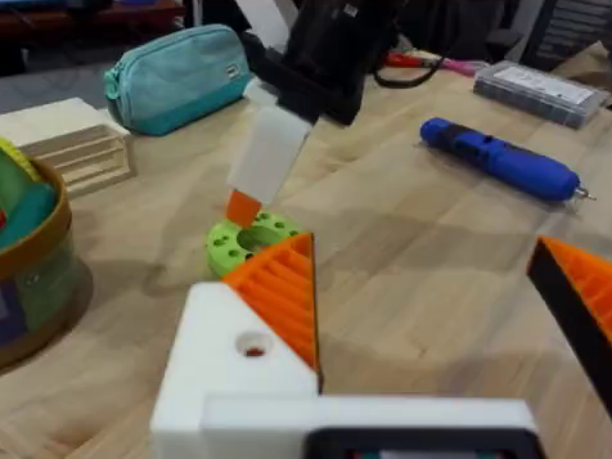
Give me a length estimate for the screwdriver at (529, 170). 22.2 centimeters.
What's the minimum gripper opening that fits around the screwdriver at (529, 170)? 4.2 centimeters.
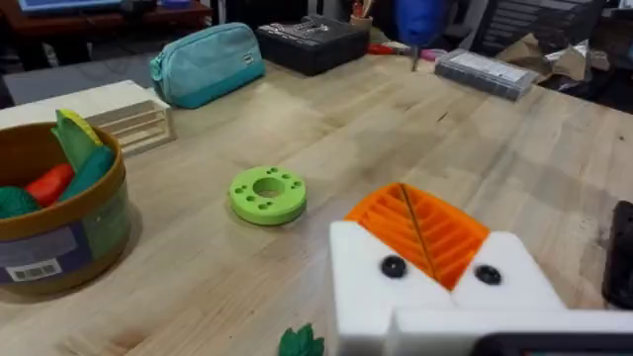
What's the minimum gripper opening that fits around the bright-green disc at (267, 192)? 8.4 centimeters.
